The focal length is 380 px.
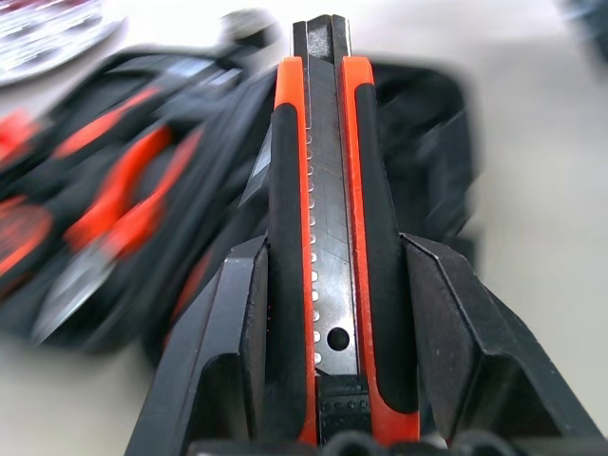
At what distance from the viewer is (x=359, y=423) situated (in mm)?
73

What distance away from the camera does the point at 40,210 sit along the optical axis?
22.6 centimetres

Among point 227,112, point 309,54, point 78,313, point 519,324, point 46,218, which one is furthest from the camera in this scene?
point 227,112

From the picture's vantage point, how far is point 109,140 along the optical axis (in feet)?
0.845

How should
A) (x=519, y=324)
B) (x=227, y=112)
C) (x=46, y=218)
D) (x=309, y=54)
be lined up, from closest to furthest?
(x=519, y=324) < (x=309, y=54) < (x=46, y=218) < (x=227, y=112)

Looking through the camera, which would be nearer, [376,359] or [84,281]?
[376,359]

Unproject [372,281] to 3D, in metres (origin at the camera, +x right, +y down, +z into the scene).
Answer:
(0.016, 0.012, 0.085)

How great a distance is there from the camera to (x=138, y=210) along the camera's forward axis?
8.51 inches

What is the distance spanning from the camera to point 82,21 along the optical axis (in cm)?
40.5

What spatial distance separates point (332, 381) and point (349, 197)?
45 mm

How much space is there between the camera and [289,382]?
7.5cm

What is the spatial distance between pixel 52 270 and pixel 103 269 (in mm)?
33

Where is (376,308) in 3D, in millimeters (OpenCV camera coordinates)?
(16, 18, 82)

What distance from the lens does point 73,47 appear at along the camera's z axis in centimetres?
37.5

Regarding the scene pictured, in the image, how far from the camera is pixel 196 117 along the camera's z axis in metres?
0.266

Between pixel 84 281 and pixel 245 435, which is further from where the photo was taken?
pixel 84 281

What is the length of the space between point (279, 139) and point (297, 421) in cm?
7.0

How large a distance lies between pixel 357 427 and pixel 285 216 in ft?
0.160

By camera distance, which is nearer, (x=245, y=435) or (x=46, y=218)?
(x=245, y=435)

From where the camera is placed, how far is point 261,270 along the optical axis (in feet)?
0.259

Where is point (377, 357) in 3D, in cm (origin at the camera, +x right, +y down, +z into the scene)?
(1.5, 2.7, 7.8)

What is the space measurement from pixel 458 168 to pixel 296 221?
0.157 meters

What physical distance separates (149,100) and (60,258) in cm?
13.8
